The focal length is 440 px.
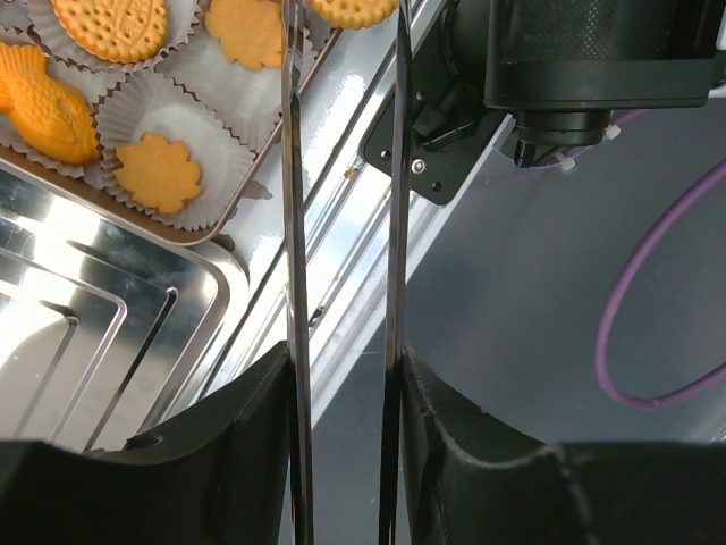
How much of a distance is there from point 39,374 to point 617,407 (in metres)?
0.475

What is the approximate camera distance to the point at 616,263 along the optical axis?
35.0cm

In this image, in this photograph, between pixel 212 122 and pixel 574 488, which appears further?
pixel 212 122

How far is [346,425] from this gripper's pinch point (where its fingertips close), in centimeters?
22.8

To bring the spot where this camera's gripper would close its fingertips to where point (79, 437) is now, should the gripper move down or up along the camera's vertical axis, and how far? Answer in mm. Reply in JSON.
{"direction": "down", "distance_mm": 91}

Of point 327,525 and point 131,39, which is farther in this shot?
point 327,525

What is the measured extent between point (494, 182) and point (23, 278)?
302 mm

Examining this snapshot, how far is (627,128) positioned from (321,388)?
0.291 meters

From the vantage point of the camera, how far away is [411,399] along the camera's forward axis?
0.101 metres

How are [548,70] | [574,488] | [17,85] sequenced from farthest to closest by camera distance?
[17,85] → [548,70] → [574,488]

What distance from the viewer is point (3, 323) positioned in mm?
269

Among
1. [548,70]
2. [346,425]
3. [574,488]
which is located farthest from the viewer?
[346,425]

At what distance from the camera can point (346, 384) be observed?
0.340 meters

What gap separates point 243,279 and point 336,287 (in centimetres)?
6.3

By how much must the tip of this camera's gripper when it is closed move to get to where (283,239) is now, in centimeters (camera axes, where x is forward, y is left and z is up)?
(14.0, 4.9, 4.9)

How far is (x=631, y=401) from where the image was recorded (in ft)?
0.956

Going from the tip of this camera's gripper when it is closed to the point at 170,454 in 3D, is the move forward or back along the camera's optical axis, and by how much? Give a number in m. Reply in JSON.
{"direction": "back", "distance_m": 0.089}

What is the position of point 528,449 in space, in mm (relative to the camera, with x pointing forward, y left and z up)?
(66, -24, -26)

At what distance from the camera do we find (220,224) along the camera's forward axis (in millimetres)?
227

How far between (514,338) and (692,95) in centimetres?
23.7

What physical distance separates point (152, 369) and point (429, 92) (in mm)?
257

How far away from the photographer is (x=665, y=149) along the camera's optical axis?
0.321 metres

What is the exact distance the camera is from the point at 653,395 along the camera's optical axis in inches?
16.65

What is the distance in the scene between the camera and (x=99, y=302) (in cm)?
27.7

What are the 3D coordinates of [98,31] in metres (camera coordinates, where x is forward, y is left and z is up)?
(0.202, 0.126, 0.113)

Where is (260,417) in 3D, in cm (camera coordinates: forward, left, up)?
(9.0, 2.3, -2.9)

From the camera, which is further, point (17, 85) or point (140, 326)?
point (140, 326)
